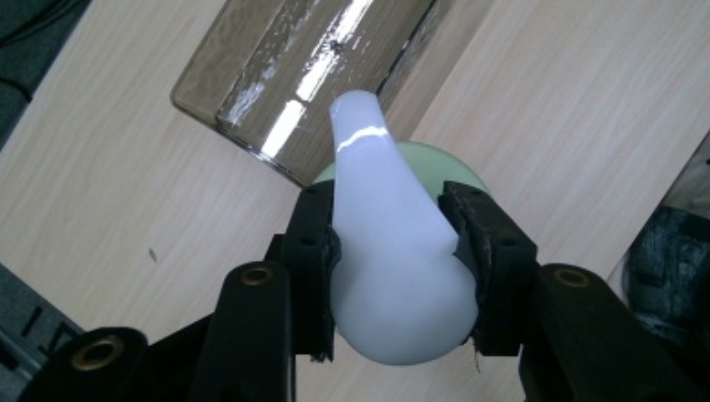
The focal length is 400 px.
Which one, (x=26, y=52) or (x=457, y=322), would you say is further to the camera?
(x=26, y=52)

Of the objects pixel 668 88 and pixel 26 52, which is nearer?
pixel 668 88

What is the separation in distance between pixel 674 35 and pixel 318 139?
0.342m

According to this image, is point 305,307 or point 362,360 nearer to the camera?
point 305,307

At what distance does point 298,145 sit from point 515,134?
21.0 cm

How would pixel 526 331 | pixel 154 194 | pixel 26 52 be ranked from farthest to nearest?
1. pixel 26 52
2. pixel 154 194
3. pixel 526 331

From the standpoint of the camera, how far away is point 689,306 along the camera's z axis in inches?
12.33

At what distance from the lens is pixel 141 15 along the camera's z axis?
1.390 ft

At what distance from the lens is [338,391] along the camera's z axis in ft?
1.274

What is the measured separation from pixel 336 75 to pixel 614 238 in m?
0.302

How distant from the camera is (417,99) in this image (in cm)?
38.4

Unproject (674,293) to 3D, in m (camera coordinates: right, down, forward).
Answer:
(0.258, 0.074, 0.318)

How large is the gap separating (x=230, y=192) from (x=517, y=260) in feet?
1.204

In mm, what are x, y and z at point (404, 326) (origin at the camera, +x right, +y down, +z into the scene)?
(10, 26, 83)

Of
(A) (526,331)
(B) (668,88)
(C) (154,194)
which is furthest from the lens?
(C) (154,194)

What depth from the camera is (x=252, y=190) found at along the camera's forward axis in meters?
0.404

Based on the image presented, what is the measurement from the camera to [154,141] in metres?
0.419

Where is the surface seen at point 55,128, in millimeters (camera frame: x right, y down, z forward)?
(-331, -80, 434)

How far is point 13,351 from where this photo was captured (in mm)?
1107

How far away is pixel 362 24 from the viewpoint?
0.390 m

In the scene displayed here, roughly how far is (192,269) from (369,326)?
370mm

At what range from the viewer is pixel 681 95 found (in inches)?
13.94

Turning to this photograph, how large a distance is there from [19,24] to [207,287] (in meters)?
1.262
